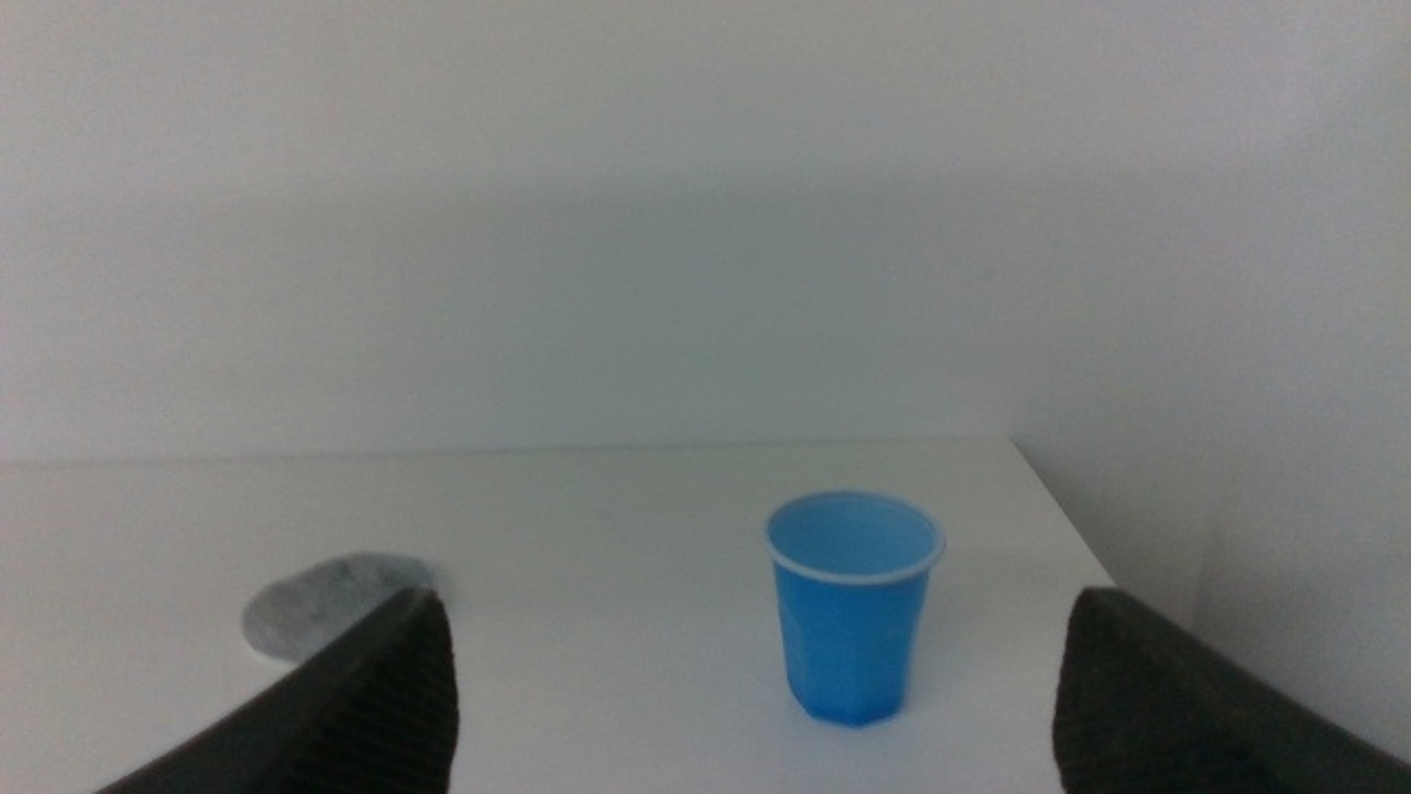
How wide does the hand have to open to take the cup at (854, 541)? (Unit: cm) About 5.4 cm, judging by the image.
What distance separates the cup at (854, 541) from the camera? (Unit: cm) Its depth is about 41.8 cm.
Can u tell how long the cup at (854, 541) is
(Unit: cm) It comes to about 9.2 cm.
